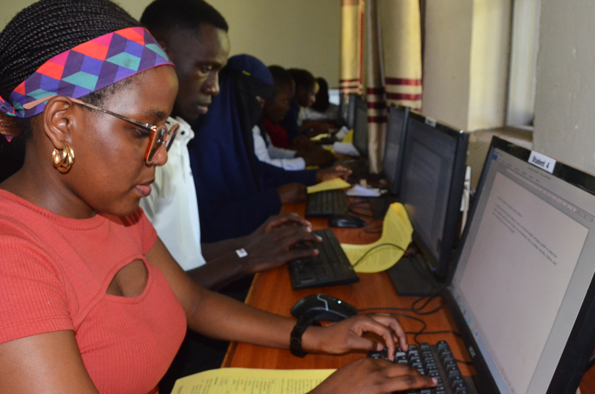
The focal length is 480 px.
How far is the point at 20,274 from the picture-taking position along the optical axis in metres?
0.64

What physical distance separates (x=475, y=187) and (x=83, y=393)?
134 centimetres

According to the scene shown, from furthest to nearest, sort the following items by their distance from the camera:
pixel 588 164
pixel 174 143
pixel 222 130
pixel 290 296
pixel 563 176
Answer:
pixel 222 130 > pixel 174 143 > pixel 290 296 > pixel 588 164 > pixel 563 176

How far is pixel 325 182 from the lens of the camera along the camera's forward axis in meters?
2.46

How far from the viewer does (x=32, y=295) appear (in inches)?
24.7

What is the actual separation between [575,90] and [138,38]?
0.82m

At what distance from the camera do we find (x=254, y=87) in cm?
235

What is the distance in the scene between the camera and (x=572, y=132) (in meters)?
0.95

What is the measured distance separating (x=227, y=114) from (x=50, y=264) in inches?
60.9

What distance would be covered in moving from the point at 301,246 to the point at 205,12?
0.87 metres

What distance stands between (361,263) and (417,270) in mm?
161

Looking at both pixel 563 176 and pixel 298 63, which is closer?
pixel 563 176

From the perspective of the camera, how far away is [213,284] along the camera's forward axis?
145cm

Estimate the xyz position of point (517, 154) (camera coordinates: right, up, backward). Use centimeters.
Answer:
(32, 6, -70)

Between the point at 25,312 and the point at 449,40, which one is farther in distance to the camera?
the point at 449,40

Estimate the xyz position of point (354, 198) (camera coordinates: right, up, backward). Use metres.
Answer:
(0.27, -0.01, -2.23)

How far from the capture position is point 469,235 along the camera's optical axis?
873 mm

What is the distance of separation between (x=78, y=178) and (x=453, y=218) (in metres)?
0.73

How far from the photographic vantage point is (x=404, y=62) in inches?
80.0

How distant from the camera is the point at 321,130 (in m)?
4.87

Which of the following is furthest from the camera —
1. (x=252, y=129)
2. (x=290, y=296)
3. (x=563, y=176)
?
(x=252, y=129)

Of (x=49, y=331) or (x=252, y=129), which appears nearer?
(x=49, y=331)

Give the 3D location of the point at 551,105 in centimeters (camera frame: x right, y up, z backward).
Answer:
(56, 20, -104)
